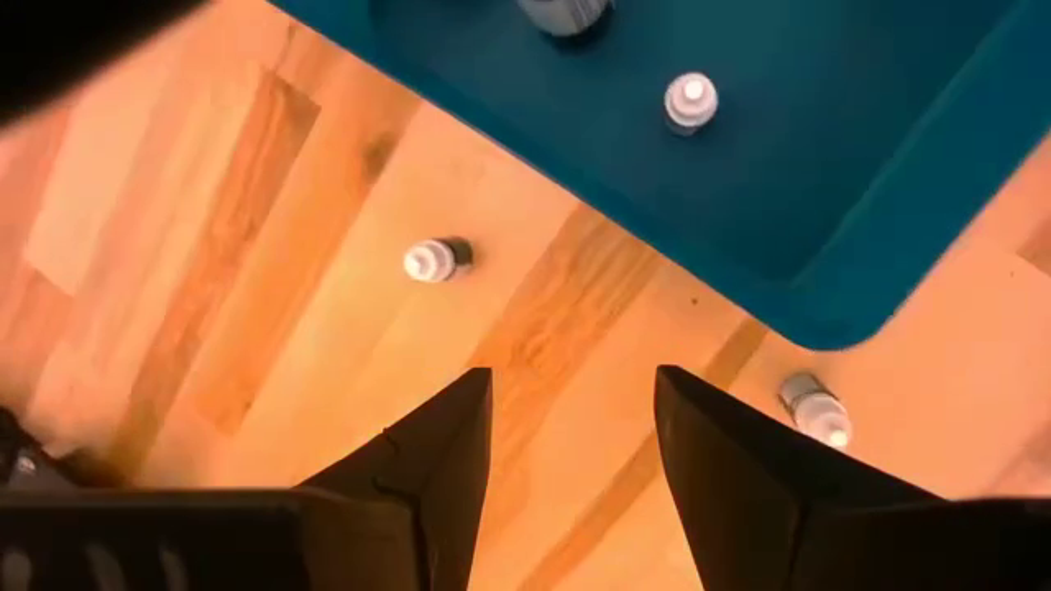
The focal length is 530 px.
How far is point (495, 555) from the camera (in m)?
0.291
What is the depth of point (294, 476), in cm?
31.6
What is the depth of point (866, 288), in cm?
17.6
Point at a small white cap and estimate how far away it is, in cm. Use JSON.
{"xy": [429, 261], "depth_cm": 23.6}
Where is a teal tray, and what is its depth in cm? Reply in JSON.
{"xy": [808, 204], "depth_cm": 22.0}
